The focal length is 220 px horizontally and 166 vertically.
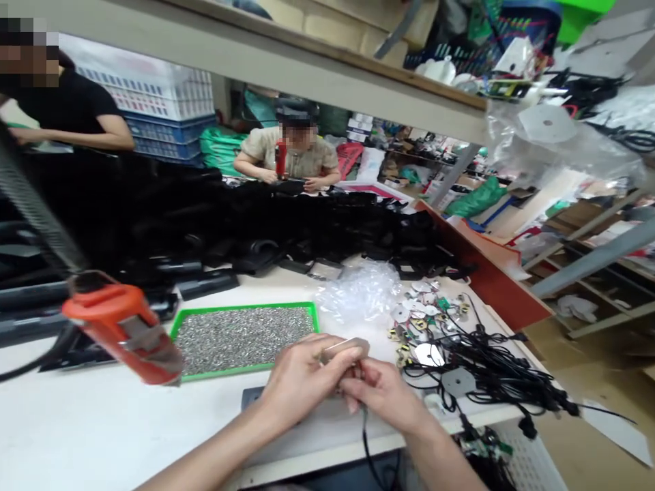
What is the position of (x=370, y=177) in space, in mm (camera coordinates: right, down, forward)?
(740, -1504, 3604)

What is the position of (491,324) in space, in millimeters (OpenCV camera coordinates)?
(468, 302, 560)

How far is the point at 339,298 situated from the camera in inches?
20.14

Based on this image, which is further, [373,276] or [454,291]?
[454,291]

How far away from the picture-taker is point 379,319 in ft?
1.605

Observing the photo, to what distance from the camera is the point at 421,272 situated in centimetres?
67.8

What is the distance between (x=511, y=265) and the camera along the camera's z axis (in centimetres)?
78.1

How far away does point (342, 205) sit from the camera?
836 millimetres

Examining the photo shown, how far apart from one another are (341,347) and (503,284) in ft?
2.055

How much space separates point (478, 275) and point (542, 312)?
8.34 inches

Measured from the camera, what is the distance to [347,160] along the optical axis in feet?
11.509

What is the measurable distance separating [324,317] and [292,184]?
0.961m

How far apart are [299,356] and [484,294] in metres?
0.692

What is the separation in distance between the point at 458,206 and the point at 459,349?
3473 millimetres

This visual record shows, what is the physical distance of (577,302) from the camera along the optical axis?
166.2 cm

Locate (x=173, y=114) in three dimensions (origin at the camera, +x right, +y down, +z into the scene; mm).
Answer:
(-877, -1006, 1399)

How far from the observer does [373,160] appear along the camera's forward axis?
3634 mm

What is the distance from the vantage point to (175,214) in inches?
22.76

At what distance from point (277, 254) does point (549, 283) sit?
0.721 meters
